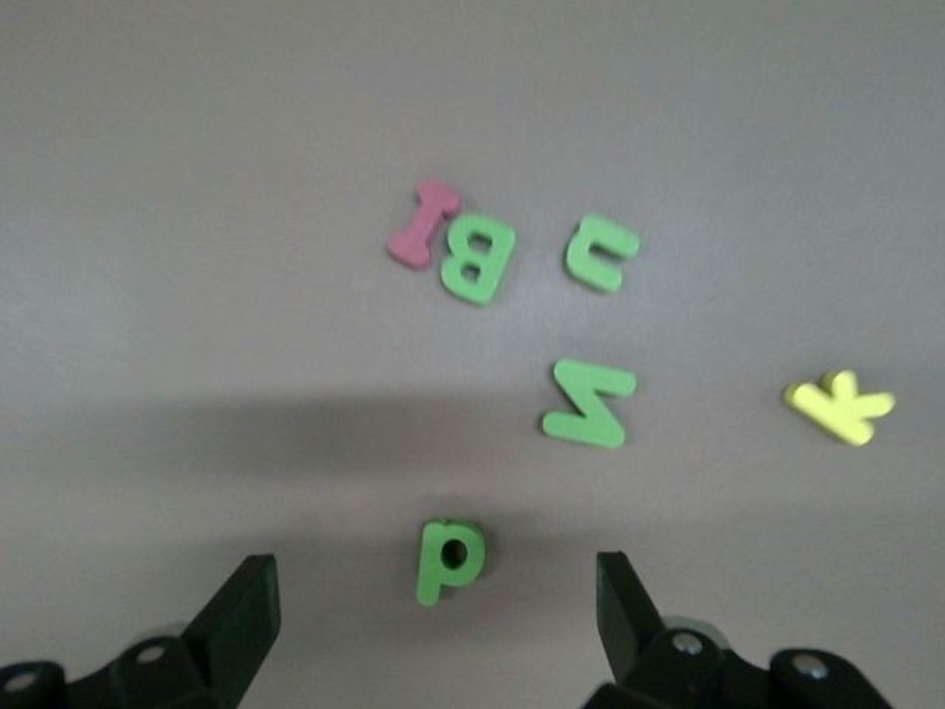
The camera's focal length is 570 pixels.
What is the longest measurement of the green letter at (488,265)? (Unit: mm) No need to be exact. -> 32mm.
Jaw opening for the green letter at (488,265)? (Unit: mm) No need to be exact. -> 22mm.
